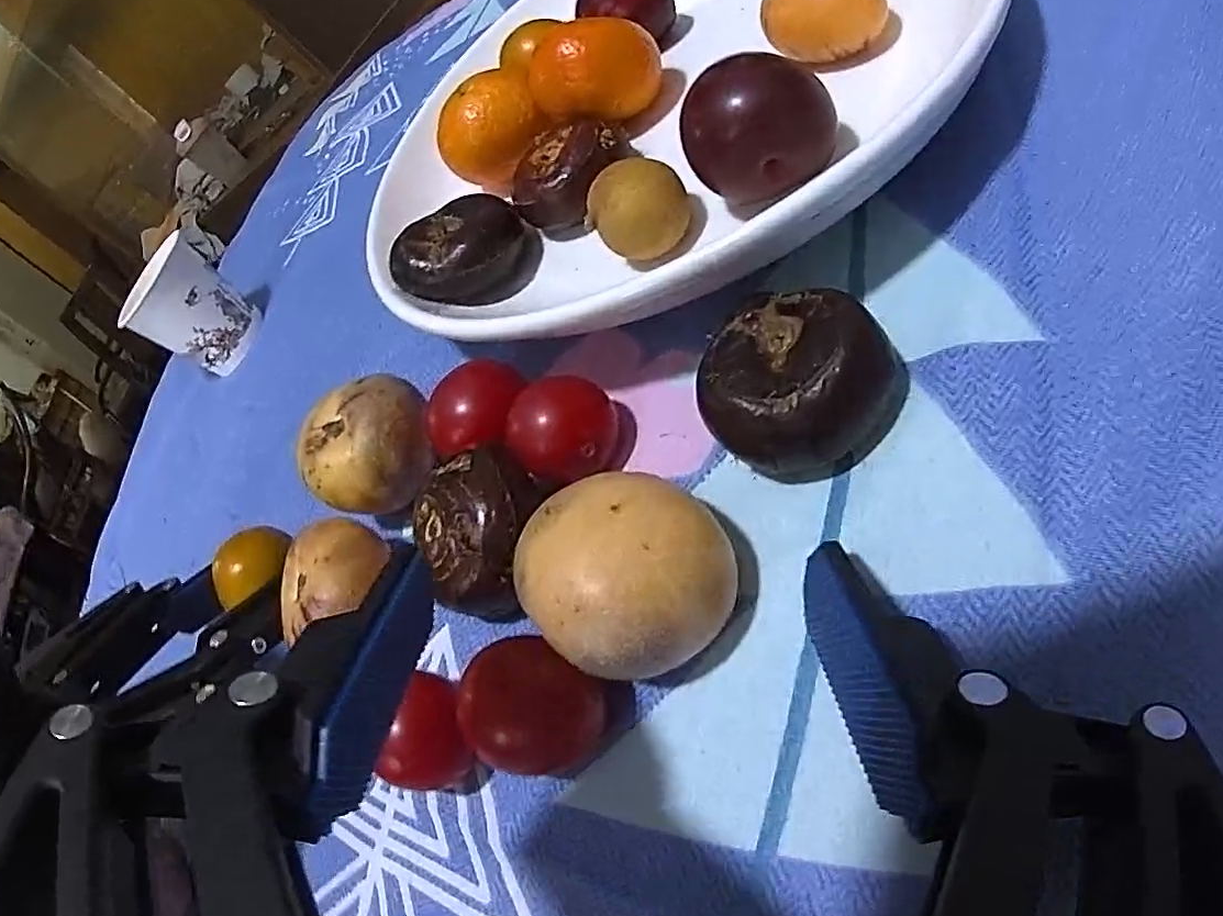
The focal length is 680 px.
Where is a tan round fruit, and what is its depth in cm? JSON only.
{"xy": [626, 571], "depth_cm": 11.4}
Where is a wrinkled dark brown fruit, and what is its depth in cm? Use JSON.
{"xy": [797, 378], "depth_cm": 12.4}
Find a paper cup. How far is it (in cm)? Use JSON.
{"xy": [180, 303], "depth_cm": 34.6}
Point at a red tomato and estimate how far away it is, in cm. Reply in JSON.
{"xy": [529, 710], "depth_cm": 11.7}
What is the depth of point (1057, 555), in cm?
9.8
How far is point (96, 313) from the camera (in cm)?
152.0
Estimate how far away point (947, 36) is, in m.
0.161
